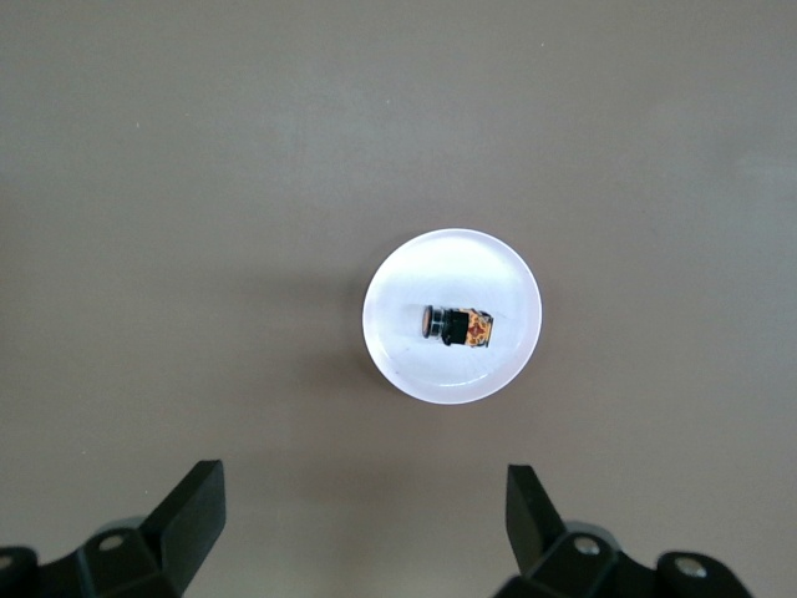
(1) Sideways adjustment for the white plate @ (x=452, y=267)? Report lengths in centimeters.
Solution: Probably 6.6 centimeters right.
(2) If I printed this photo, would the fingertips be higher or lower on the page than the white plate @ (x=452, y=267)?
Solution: In the photo, the fingertips appear lower than the white plate @ (x=452, y=267).
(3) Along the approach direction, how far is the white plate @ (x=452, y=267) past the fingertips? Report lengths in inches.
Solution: That'd be 13.5 inches.
